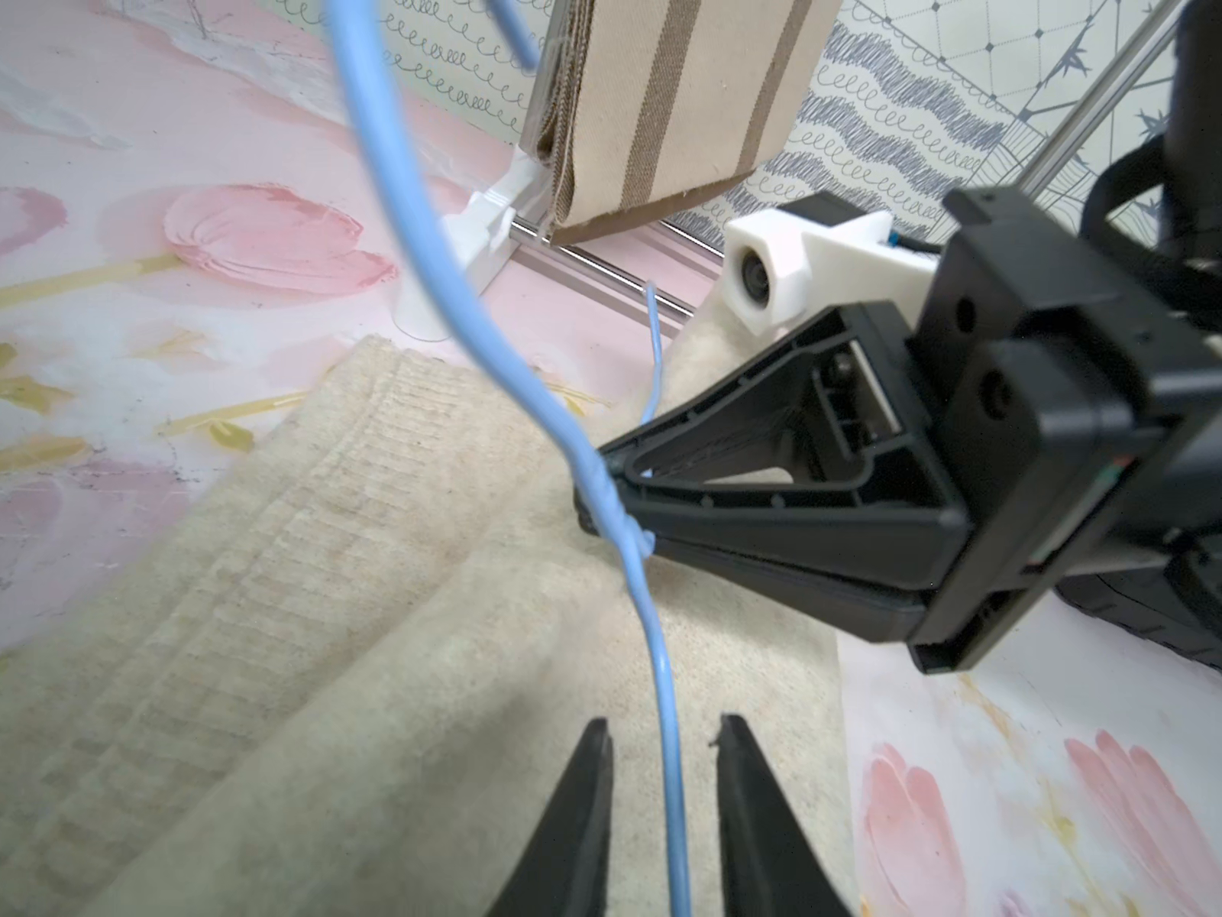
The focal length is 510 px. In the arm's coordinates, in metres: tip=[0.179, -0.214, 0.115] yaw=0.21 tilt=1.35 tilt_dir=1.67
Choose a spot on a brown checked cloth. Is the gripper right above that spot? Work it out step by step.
Brown checked cloth: pixel (670, 84)
Where the gripper would land: (664, 737)
Gap right in the image ≈ -0.015 m
Gap up in the image ≈ 0.358 m
Image right, in the arm's axes = (cos(yaw), sin(yaw)) = (cos(0.21), sin(0.21)) = (0.978, 0.208)
Image up, in the arm's axes = (-sin(yaw), cos(yaw)) = (-0.208, 0.978)
Move = gap right × image right + gap up × image up = -0.015 × (0.978, 0.208) + 0.358 × (-0.208, 0.978) = (-0.089, 0.347) m
Target = tip + move = (0.179, -0.214) + (-0.089, 0.347) = (0.090, 0.133) m
Distance to move = √((-0.089)² + 0.347²) = 0.358 m
Lined up (within 0.02 m)? 0.358 ≥ 0.02, so no
